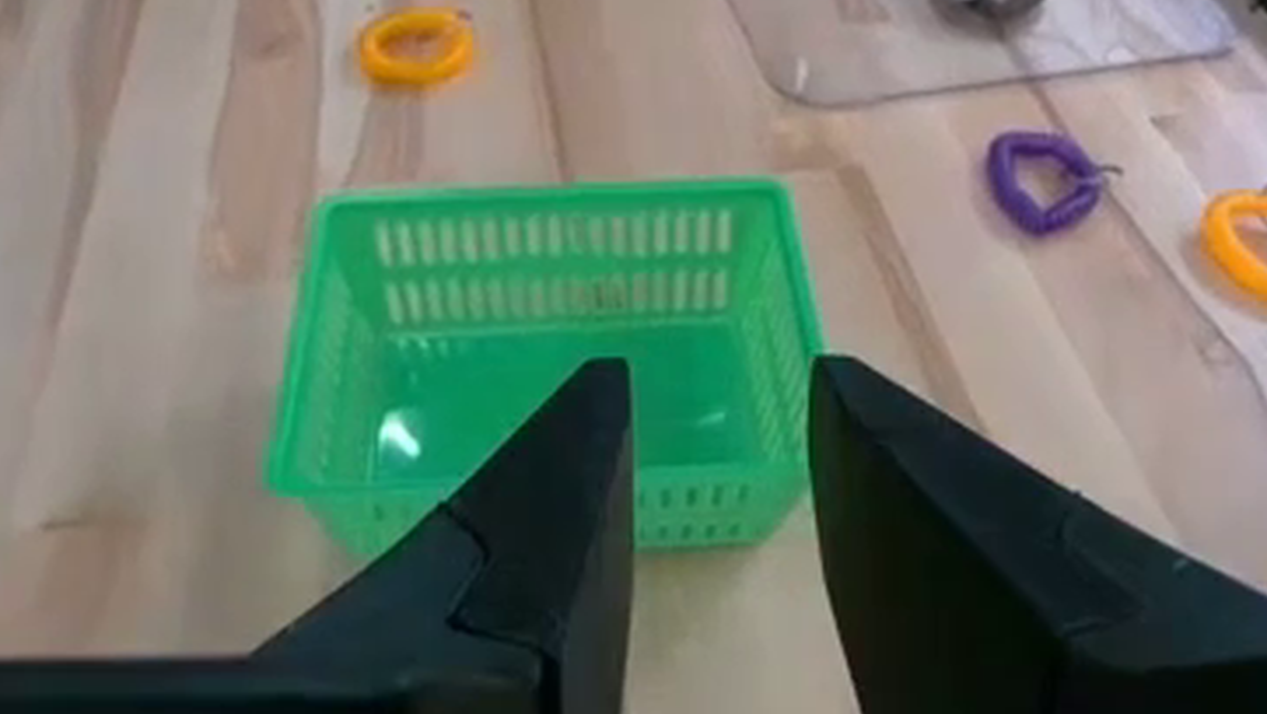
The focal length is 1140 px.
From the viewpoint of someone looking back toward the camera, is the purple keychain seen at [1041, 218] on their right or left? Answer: Left.
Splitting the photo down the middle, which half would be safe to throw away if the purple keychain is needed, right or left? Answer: Left.
